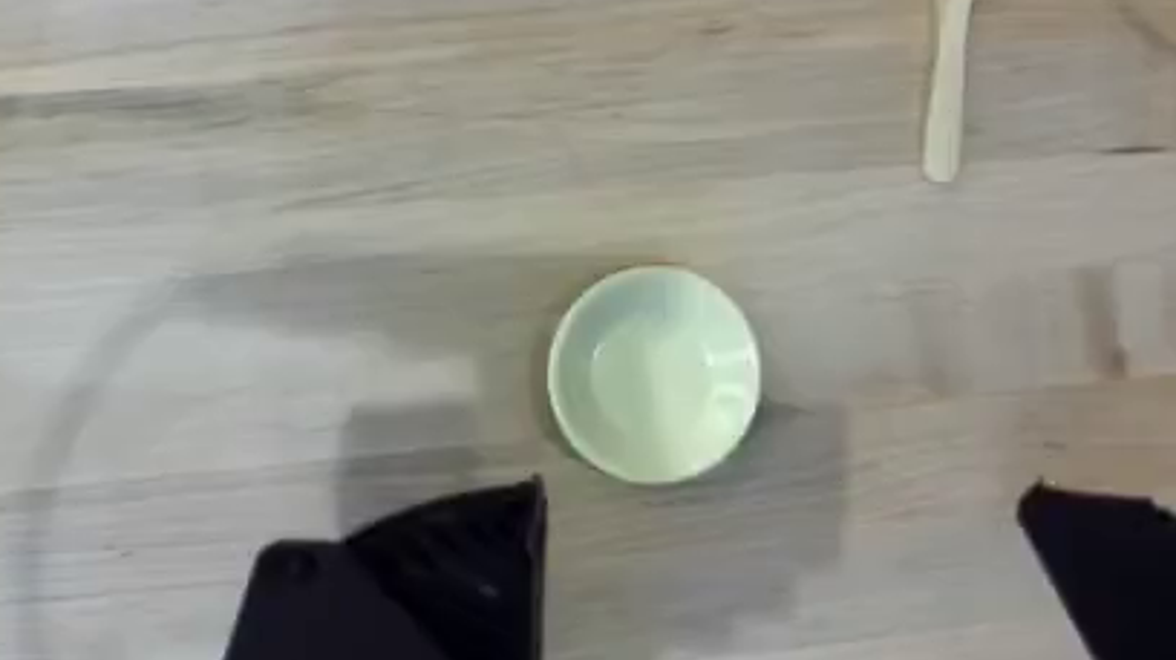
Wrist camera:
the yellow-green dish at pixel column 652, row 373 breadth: 8.1 centimeters
